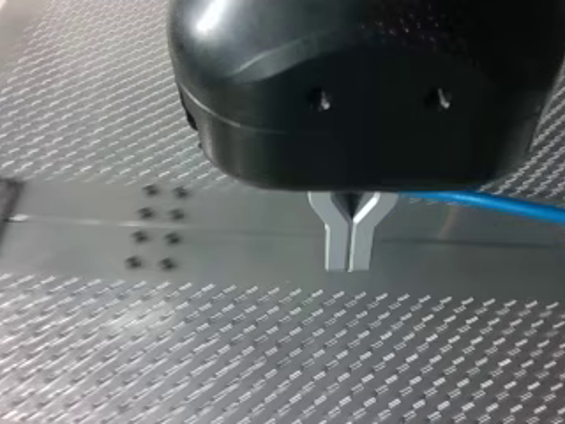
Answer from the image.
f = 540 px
Depth to the point at (103, 82), please. (Unit: m) Answer in JSON.
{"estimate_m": 0.671}

Which sits closer to the camera, the point at (7, 128) or the point at (223, 350), in this frame? Answer in JSON.
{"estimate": "point at (223, 350)"}

How far does the camera sit from the point at (154, 322)? (Unit: m) Answer in JSON.
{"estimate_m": 0.465}

More than 0.8m between the camera and the point at (7, 147)? Answer in JSON.
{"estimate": false}

Please report the distance between the lens and the point at (7, 223). (Unit: m) Answer in JSON.
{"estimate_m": 0.527}

In this picture, how far from the camera is the point at (29, 101)? (Unit: m) Answer in JSON.
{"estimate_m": 0.642}

What's the length of the vector from the point at (29, 101) to the point at (223, 350)? (Unit: m) Answer in JSON.
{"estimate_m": 0.393}

